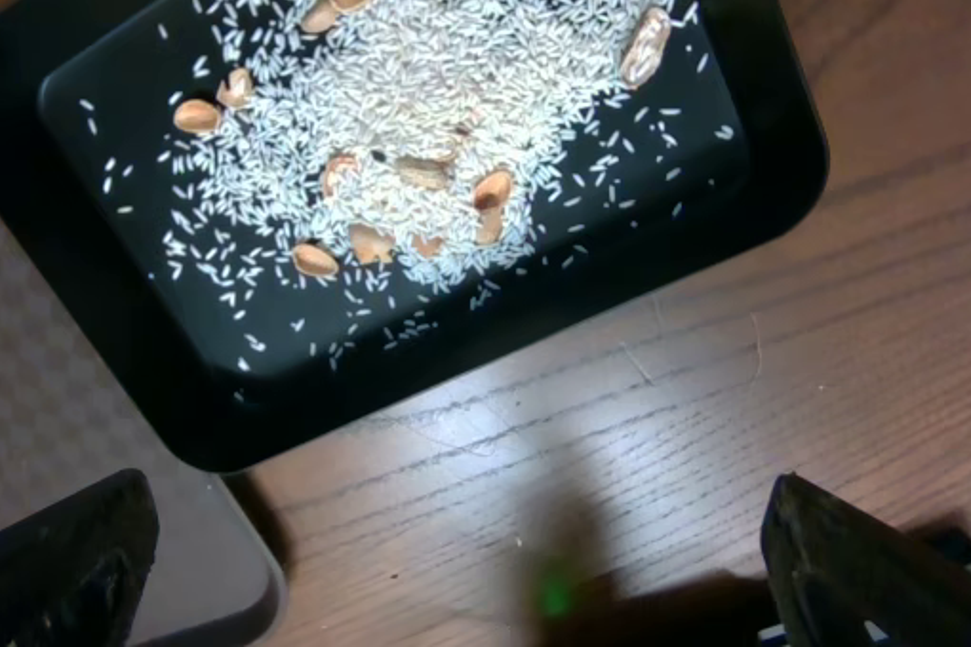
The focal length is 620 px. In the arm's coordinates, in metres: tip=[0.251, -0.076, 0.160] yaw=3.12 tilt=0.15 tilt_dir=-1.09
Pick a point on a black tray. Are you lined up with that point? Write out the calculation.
Black tray: pixel (58, 54)
Spot straight below the gripper: (483, 266)
Error right in the image ~ -0.167 m
Error up in the image ~ 0.083 m
Image right, in the arm's axes = (cos(yaw), sin(yaw)) = (cos(3.12), sin(3.12)) = (-1.000, 0.022)
Image up, in the arm's axes = (-sin(yaw), cos(yaw)) = (-0.022, -1.000)
Move = error right * image right + error up * image up = -0.167 * (-1.000, 0.022) + 0.083 * (-0.022, -1.000) = (0.165, -0.087) m
New position = tip + move = (0.251, -0.076) + (0.165, -0.087) = (0.416, -0.163) m
Length of the move = sqrt(0.165**2 + (-0.087)**2) = 0.187 m
Lined up (within 0.02 m)? 0.187 >= 0.02, so no
